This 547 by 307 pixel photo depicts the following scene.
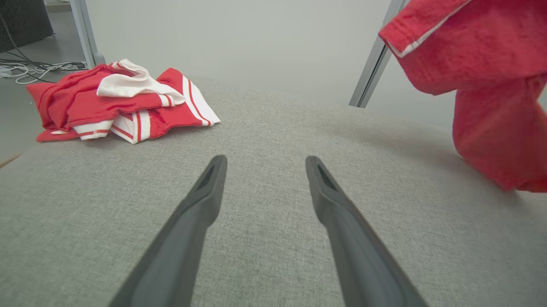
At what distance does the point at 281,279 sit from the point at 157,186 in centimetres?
13.7

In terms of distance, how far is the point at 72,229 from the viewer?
159mm

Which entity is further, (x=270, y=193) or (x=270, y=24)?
(x=270, y=24)

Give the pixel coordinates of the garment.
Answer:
(483, 46)

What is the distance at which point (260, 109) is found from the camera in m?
0.344

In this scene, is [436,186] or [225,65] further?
[225,65]

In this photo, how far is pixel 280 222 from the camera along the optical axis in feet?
0.605

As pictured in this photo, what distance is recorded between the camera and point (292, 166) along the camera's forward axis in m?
0.241

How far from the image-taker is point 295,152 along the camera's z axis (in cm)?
26.1

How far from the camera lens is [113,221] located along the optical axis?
0.167 meters

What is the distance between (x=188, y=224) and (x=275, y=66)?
0.701m

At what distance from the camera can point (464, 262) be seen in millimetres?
178

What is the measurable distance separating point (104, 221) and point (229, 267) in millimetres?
110

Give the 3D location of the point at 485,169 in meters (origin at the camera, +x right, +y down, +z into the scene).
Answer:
(0.284, 0.030, 0.269)

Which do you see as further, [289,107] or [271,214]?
[289,107]

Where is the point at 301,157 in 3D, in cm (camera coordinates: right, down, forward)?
(3.5, 1.2, 25.6)

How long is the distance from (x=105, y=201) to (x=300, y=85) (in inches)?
25.61

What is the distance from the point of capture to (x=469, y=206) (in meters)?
0.231
